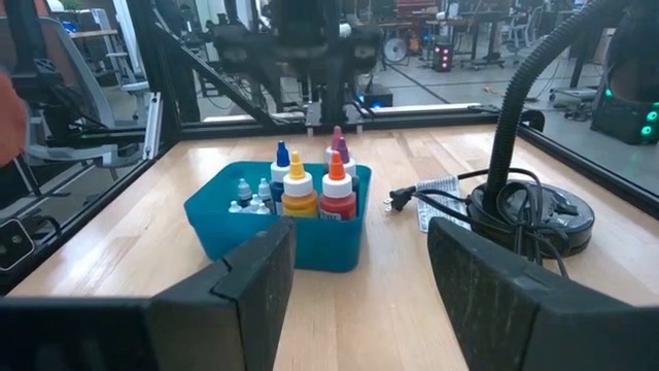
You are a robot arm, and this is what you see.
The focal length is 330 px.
1. Find the tray and give the pixel.
(327, 243)
2. Depth reading at the surface at (63, 235)? Tell me briefly.
Approximately 406 millimetres.
